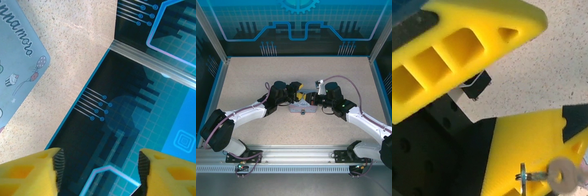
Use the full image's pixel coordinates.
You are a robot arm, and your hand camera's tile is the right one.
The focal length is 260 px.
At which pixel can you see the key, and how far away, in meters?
(564, 176), 0.109 meters

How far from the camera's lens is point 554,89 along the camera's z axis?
0.380 m

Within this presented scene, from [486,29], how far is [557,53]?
13.37 inches

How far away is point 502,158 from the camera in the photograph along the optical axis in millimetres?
127

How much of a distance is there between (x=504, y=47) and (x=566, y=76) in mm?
303

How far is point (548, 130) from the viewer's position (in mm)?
121

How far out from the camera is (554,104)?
1.211 feet

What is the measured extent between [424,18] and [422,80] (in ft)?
0.062

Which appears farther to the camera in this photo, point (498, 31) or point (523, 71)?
point (523, 71)

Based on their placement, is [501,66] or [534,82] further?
[501,66]

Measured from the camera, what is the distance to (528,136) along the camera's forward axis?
12.8 cm

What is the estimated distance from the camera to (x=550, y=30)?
1.410ft

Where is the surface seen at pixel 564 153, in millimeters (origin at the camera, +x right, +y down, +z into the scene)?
(33, 24, 110)

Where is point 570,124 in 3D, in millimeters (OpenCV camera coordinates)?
(37, 12, 116)

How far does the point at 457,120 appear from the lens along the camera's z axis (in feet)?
0.516

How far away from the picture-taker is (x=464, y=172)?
138 mm

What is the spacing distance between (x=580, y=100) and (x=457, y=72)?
0.915ft
